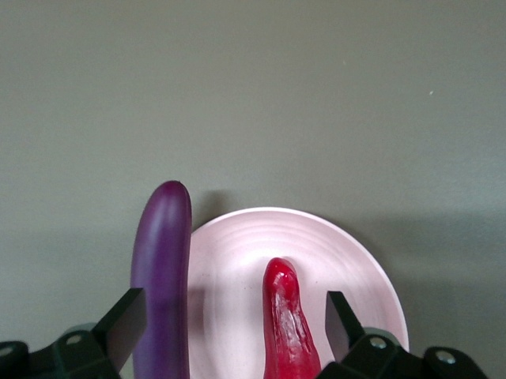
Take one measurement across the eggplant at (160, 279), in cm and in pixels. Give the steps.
Real size ≈ 3.7 cm
Edges: (130, 279), (186, 280)
Size in pixels = √((186 - 130)² + (280 - 279)²) = 56 px
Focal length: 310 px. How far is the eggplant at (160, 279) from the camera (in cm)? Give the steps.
Depth = focal length · real size / size in pixels = 310 · 3.7 / 56 = 20.5 cm
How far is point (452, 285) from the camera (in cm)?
23.6
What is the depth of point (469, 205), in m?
0.239
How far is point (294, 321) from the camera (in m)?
0.222
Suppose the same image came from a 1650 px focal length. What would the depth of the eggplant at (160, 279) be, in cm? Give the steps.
Depth = focal length · real size / size in pixels = 1650 · 3.7 / 56 = 109.0 cm
